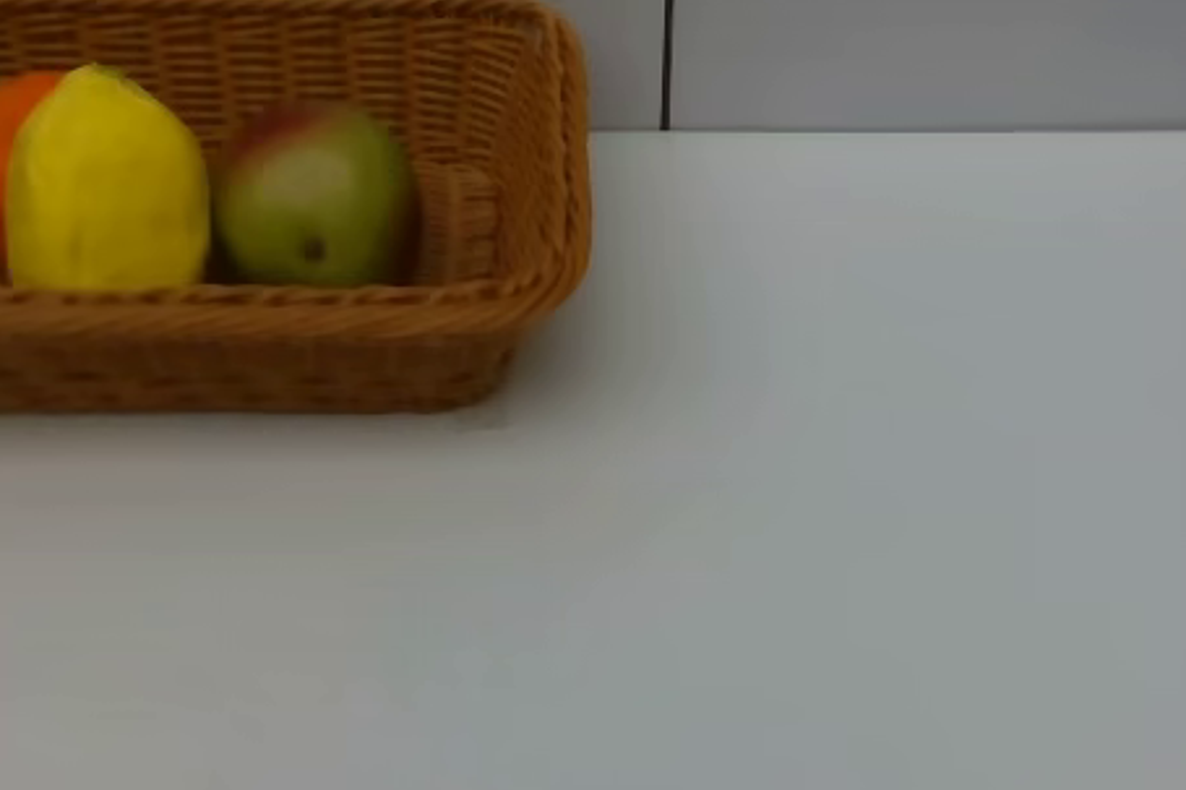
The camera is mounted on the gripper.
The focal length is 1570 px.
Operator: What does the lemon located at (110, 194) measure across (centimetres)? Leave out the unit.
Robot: 6.3
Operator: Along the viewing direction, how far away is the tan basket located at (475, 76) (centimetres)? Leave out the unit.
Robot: 63.5
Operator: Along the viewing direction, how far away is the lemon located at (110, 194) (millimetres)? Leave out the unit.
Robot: 514
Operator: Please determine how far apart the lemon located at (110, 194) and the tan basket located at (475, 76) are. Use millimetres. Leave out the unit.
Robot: 176
